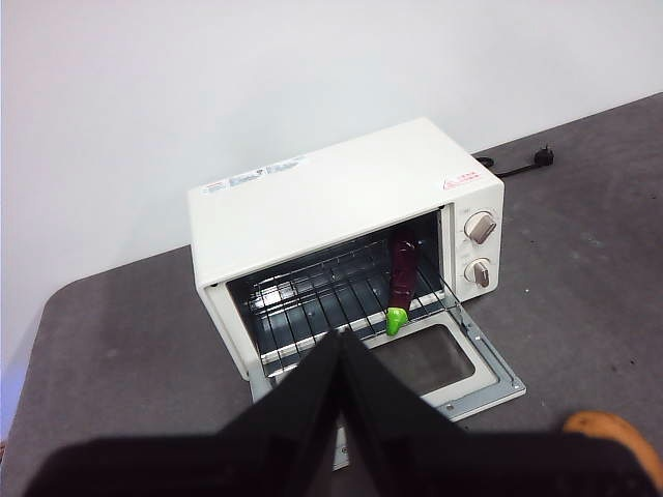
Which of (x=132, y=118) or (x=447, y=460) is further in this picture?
(x=132, y=118)

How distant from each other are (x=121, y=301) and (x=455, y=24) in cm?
74.3

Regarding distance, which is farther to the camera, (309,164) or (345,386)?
(309,164)

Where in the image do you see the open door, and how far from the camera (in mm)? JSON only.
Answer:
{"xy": [456, 358], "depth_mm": 614}

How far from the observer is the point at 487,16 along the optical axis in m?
0.813

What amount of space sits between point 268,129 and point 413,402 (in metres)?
0.784

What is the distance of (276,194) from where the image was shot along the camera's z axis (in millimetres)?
597

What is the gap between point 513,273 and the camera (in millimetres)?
706

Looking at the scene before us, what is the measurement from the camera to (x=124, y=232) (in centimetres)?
85.8

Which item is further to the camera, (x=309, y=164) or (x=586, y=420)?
(x=309, y=164)

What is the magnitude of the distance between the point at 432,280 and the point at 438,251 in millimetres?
47

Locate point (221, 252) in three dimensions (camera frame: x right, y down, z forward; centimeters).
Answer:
(-13.2, 0.3, 52.4)

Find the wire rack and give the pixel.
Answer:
(328, 294)

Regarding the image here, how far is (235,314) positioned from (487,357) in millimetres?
317

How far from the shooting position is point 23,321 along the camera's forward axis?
889 mm

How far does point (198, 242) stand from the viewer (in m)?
0.546

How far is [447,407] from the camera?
0.542 m

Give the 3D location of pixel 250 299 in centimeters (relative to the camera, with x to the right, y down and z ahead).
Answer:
(-13.2, 7.4, 68.9)

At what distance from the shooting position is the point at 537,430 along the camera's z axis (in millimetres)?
527
